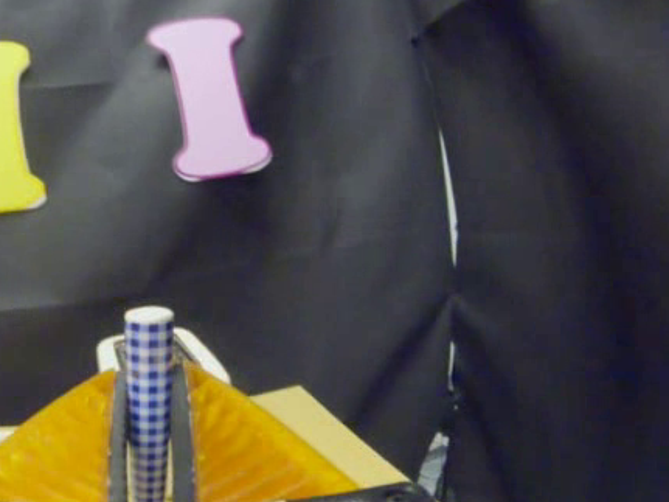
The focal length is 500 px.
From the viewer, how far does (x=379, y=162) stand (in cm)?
91.1

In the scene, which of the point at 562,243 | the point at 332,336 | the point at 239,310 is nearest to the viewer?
the point at 562,243

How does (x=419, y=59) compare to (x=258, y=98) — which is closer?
(x=258, y=98)

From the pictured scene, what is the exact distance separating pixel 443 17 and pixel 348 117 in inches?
11.17

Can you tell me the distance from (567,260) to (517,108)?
28.3cm

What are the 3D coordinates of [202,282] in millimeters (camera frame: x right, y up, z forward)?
(-211, -59, 795)

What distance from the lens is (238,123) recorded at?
793 millimetres

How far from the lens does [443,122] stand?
0.93 m

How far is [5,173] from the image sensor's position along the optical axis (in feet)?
2.04

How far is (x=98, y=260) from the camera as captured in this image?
70.3 cm

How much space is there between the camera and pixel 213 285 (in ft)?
2.64

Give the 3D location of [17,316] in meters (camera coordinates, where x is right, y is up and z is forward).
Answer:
(-0.464, -0.132, 0.646)

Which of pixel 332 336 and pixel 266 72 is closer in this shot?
pixel 266 72

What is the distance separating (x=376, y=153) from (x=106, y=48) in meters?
0.52

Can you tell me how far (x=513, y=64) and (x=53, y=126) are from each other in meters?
0.75

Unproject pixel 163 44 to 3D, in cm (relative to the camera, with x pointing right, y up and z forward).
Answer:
(-26.6, 39.0, 72.2)

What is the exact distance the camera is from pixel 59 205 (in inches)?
26.37

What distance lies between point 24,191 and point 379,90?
0.66 m

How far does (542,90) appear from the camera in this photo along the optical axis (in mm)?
694

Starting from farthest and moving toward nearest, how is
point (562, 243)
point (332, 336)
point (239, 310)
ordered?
point (332, 336), point (239, 310), point (562, 243)

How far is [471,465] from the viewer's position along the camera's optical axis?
0.99 meters

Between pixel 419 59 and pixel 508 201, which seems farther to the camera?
pixel 419 59

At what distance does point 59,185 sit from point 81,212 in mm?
59
